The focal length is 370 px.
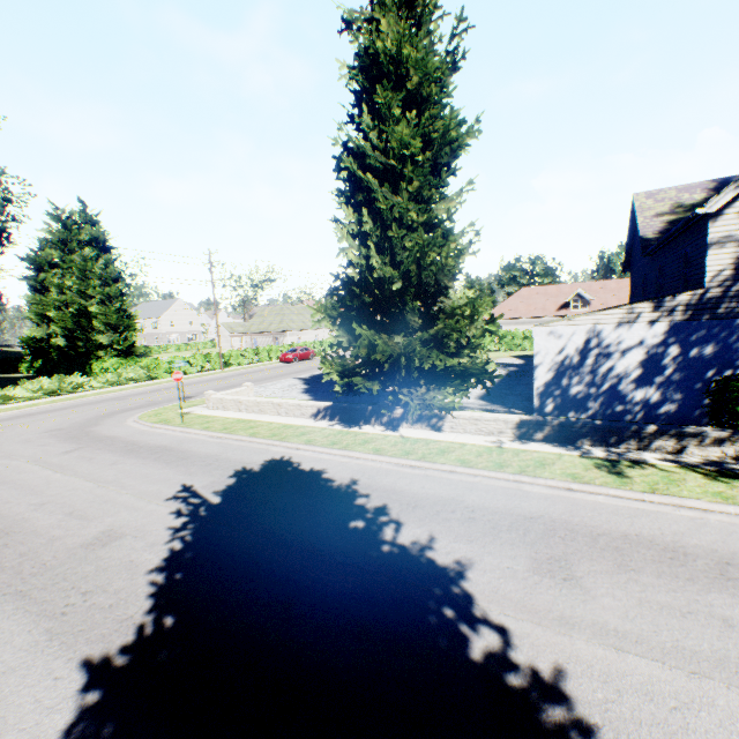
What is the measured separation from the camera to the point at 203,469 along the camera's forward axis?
11016mm

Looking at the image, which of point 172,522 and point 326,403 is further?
point 326,403

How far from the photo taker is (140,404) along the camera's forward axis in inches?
861

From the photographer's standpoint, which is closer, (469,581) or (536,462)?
(469,581)

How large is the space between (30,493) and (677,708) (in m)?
13.8

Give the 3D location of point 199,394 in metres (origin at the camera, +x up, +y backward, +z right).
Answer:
(-1.63, -24.22, -11.16)

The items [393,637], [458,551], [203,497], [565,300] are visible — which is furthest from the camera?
[565,300]

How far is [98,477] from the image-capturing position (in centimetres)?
1086

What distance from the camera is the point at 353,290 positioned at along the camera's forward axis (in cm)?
1285

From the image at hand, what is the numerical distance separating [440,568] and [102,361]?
42.7 m

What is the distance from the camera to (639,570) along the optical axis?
18.8 ft

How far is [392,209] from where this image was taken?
41.5ft

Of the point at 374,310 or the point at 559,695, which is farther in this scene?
the point at 374,310

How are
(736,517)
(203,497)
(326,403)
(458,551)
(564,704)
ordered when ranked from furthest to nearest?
1. (326,403)
2. (203,497)
3. (736,517)
4. (458,551)
5. (564,704)

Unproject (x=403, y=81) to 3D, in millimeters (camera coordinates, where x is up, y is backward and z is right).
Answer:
(9368, -12016, 1108)

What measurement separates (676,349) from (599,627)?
11.2m

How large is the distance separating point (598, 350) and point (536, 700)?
12.3 m

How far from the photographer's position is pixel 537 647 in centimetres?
452

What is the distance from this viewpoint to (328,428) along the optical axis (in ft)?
46.4

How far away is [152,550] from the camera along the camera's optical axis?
23.1 feet

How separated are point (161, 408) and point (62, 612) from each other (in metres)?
16.0

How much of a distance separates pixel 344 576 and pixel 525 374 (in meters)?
21.7

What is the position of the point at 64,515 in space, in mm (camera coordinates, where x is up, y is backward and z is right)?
(-3410, -8625, -7129)
